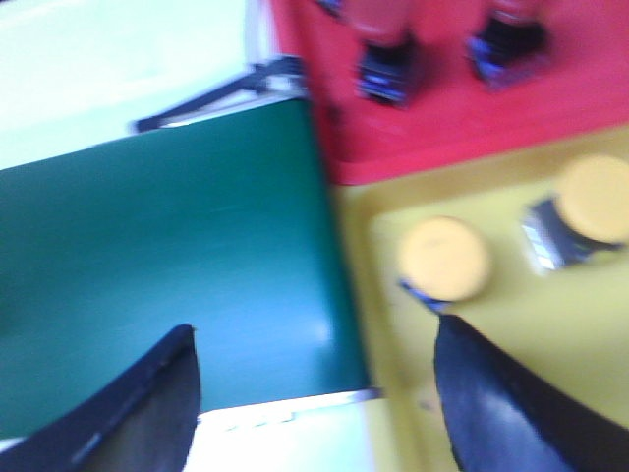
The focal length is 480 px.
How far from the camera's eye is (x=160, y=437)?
3.51 inches

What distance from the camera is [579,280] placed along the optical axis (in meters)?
0.28

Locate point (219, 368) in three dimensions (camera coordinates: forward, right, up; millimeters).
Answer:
(230, -43, -68)

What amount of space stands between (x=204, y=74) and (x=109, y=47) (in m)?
0.09

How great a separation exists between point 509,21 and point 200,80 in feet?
0.70

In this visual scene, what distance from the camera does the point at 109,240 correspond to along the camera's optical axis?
0.839 feet

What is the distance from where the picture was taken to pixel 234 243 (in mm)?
244

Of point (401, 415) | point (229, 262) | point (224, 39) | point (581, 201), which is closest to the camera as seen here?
point (581, 201)

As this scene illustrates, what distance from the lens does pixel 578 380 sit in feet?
0.87

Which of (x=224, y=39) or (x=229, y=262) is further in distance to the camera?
(x=224, y=39)

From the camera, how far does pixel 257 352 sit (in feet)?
0.75

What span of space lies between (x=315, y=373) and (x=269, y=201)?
8.7 centimetres

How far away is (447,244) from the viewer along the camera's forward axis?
8.61 inches

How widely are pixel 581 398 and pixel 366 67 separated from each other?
220 millimetres

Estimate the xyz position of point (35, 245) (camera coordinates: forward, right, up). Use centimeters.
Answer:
(26.2, -14.8, -1.1)

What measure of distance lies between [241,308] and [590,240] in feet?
0.56

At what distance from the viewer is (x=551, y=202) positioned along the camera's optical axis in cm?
25.0

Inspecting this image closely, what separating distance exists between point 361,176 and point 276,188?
59mm

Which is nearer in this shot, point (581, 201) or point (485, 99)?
point (581, 201)

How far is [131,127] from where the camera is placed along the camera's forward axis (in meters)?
0.29

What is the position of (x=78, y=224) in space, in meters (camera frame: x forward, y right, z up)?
(0.261, -0.125, 0.000)

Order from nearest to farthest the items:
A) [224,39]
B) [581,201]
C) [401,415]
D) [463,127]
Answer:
[581,201] < [401,415] < [463,127] < [224,39]

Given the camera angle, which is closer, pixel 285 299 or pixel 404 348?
pixel 285 299
